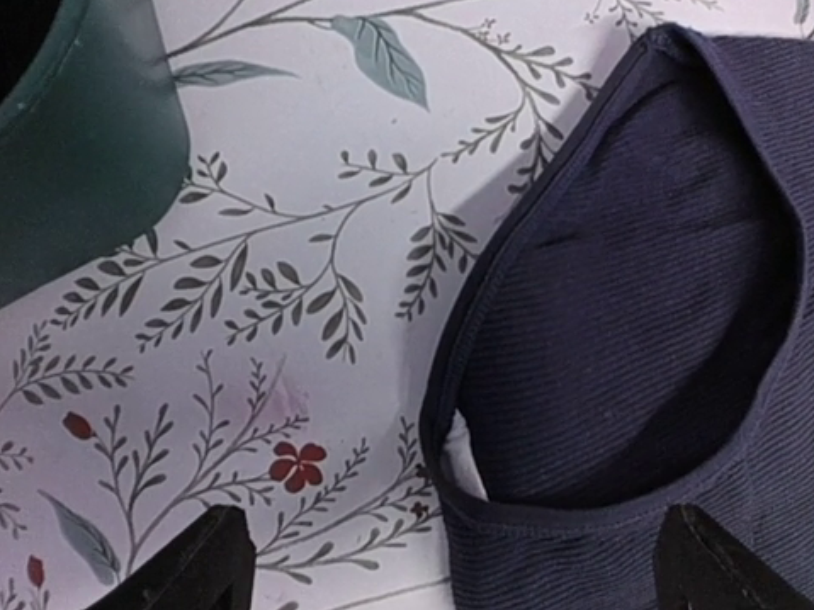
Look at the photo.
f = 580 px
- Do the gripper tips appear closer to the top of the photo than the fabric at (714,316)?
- No.
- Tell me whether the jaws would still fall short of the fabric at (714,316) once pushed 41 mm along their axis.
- Yes
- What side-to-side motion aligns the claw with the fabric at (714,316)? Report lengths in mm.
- Looks like 72 mm to the right.
